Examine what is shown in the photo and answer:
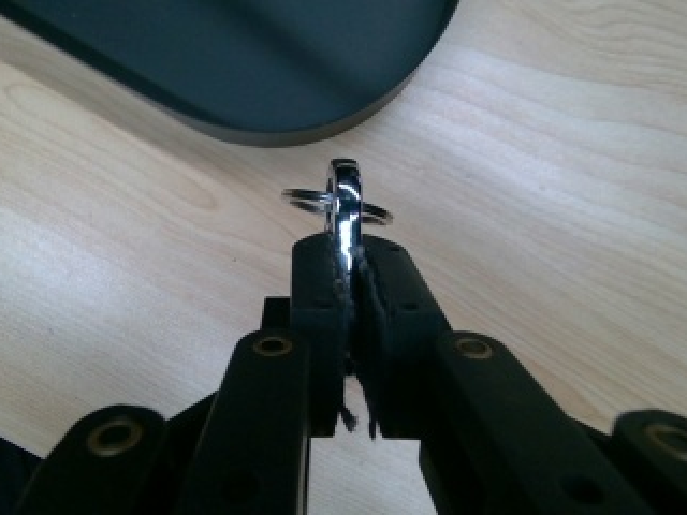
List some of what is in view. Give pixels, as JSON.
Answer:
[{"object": "silver key ring", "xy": [340, 202]}]

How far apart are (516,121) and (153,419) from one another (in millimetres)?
194

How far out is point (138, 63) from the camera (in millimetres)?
192

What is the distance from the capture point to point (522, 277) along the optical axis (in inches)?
8.22

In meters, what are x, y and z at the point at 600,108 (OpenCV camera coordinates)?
(0.110, -0.064, 0.209)

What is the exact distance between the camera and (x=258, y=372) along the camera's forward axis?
0.066m

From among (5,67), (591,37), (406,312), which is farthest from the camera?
(591,37)

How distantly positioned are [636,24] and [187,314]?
230 mm

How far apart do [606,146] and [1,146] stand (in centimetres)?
26.1

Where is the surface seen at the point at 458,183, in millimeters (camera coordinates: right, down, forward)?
(49, -32, 205)

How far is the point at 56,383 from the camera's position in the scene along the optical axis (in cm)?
19.2

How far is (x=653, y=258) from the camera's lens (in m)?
0.213

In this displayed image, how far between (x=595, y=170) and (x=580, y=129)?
1.9 centimetres

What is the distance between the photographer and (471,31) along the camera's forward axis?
20.4cm

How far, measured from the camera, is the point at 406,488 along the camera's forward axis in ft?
0.679

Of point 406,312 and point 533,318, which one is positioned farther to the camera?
point 533,318

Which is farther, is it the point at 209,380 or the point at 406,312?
the point at 209,380

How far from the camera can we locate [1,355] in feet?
0.624
